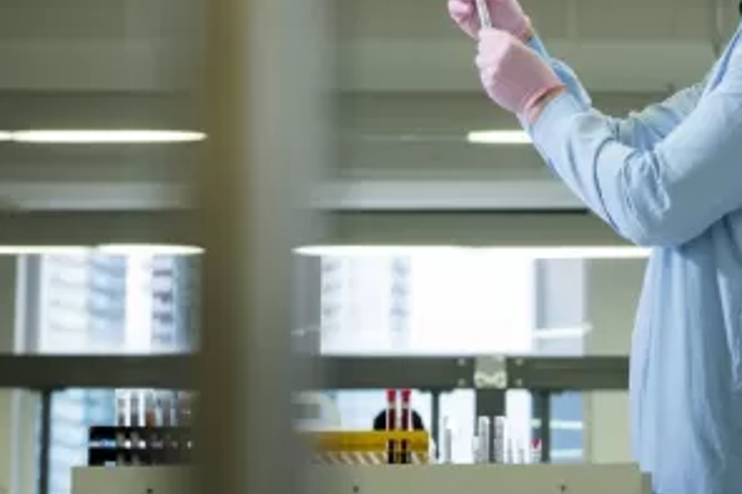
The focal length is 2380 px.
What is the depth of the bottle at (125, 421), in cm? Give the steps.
Endpoints: (126, 390), (120, 465)
Physical span ≈ 9.1 cm
Span in the image = √((126 - 120)² + (465 - 390)²) = 75 px
Depth = focal length × physical span / span in the image = 2380 × 9.1 / 75 = 288.8 cm
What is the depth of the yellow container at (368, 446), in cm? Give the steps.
Endpoints: (310, 445), (430, 445)
Physical span ≈ 14.3 cm
Span in the image = 430 - 310 = 120 px
Depth = focal length × physical span / span in the image = 2380 × 14.3 / 120 = 283.6 cm
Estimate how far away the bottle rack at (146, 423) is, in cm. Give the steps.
Endpoints: (87, 430), (191, 430)
Physical span ≈ 12.5 cm
Span in the image = 191 - 87 = 104 px
Depth = focal length × physical span / span in the image = 2380 × 12.5 / 104 = 286.1 cm
